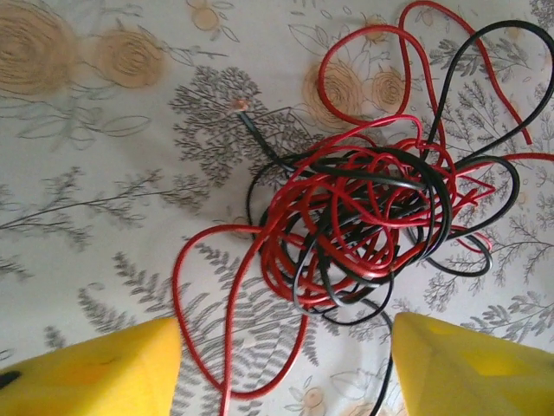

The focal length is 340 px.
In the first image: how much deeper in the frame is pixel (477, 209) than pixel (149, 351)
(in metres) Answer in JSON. {"result_m": 0.159}
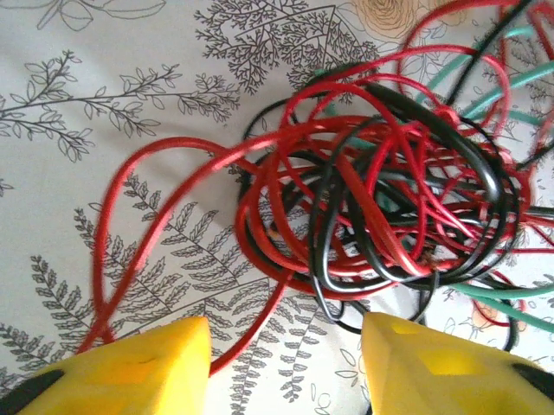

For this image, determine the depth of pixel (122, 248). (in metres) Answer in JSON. {"result_m": 0.110}
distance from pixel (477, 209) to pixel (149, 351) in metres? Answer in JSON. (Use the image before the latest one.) {"result_m": 0.232}
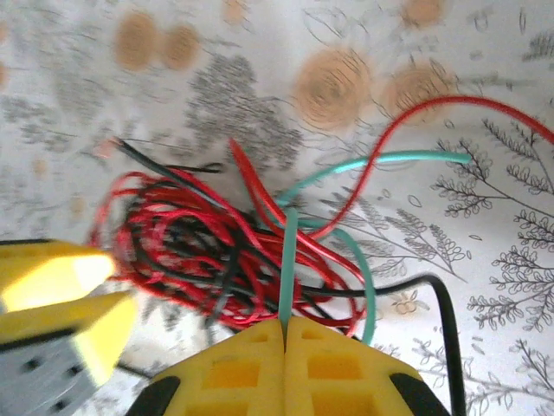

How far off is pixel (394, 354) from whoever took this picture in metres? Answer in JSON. {"result_m": 0.162}
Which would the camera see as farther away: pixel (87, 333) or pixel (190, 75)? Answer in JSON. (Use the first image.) {"result": "pixel (190, 75)"}
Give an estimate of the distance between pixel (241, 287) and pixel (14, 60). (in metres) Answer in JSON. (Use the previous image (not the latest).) {"result_m": 0.102}
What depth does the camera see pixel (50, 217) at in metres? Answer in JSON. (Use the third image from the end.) {"result_m": 0.135}
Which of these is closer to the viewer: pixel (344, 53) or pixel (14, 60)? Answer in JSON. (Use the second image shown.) {"result": "pixel (14, 60)"}
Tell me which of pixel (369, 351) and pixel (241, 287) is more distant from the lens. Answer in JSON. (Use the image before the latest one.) {"result": "pixel (241, 287)"}
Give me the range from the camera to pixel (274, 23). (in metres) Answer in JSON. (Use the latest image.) {"result_m": 0.182}
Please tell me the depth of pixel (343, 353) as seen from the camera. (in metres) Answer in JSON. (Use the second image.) {"result_m": 0.138}
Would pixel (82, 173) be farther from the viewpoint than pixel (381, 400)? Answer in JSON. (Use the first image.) {"result": false}
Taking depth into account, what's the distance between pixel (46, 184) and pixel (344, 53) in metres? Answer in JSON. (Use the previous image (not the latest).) {"result_m": 0.124}
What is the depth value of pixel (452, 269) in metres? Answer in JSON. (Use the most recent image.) {"result_m": 0.149}
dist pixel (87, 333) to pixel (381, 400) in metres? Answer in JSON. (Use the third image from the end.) {"result_m": 0.158}
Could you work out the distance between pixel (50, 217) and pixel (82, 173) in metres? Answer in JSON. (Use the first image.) {"result_m": 0.021}
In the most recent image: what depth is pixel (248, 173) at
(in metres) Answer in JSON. {"result_m": 0.186}
